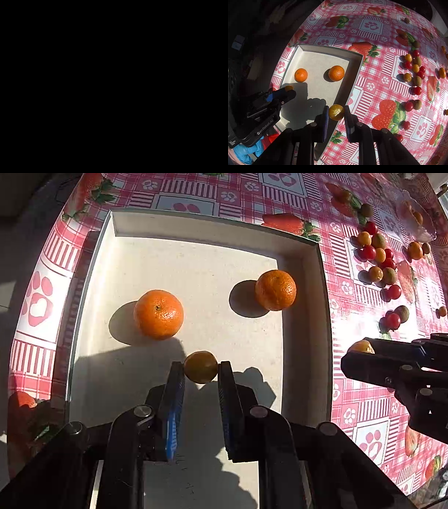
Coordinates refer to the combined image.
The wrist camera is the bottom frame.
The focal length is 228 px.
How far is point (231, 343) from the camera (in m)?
0.199
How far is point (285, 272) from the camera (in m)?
0.196
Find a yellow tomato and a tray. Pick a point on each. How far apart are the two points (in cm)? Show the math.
Yellow tomato: at (200, 367), depth ≈ 12.1 cm
Tray: at (306, 316), depth ≈ 21.8 cm
Offset across the image ≈ 11.2 cm
Depth offset = 21.8 - 12.1 = 9.7 cm
Total distance = √(offset across the image² + depth offset²) = √(11.2² + 9.7²) = 14.8 cm
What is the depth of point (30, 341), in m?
0.151
